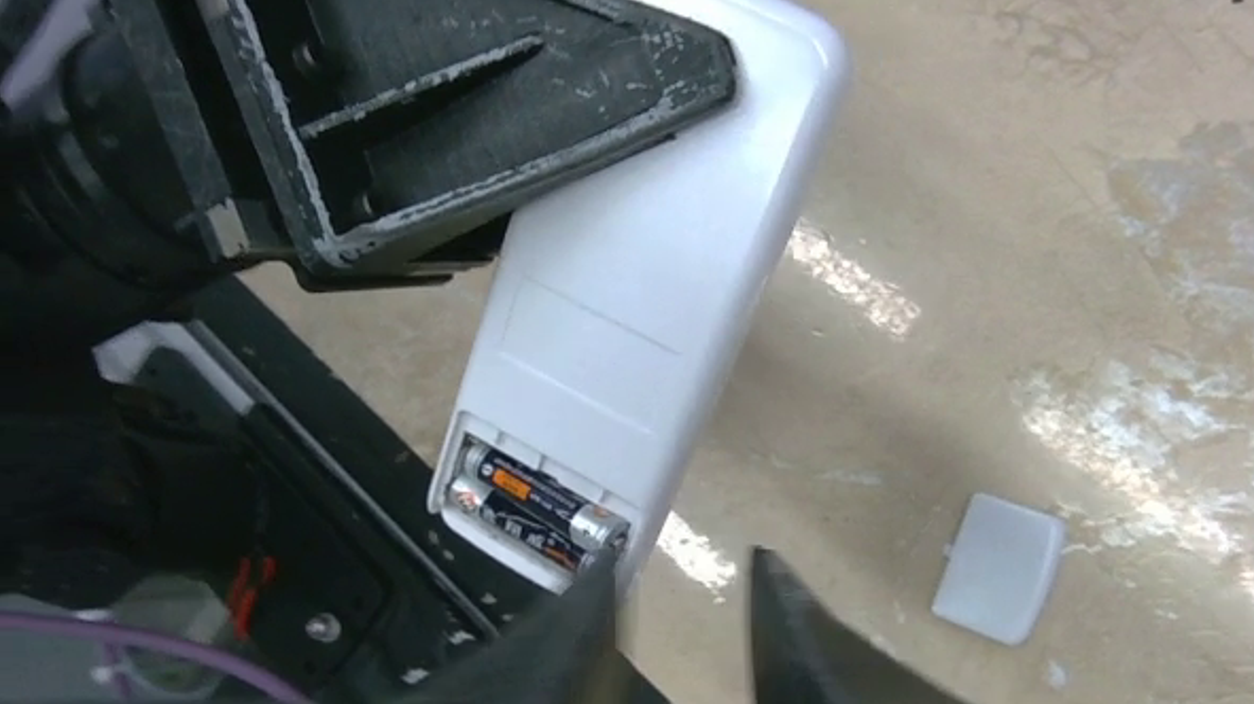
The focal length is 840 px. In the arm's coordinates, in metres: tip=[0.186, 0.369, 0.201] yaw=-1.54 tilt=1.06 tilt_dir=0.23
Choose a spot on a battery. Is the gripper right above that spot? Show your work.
Battery: pixel (597, 529)
Where the gripper would land: (849, 579)
Offset right in the image ≈ -0.028 m
Offset up in the image ≈ 0.009 m
Image right, in the arm's axes = (cos(yaw), sin(yaw)) = (cos(-1.54), sin(-1.54)) = (0.031, -1.000)
Image up, in the arm's axes = (-sin(yaw), cos(yaw)) = (1.000, 0.031)
Move = offset right * image right + offset up * image up = -0.028 * (0.031, -1.000) + 0.009 * (1.000, 0.031) = (0.008, 0.028) m
Target = tip + move = (0.186, 0.369) + (0.008, 0.028) = (0.194, 0.397) m
Length of the move = sqrt(0.008^2 + 0.028^2) = 0.029 m
Lined up (within 0.02 m)? 0.029 >= 0.02, so no
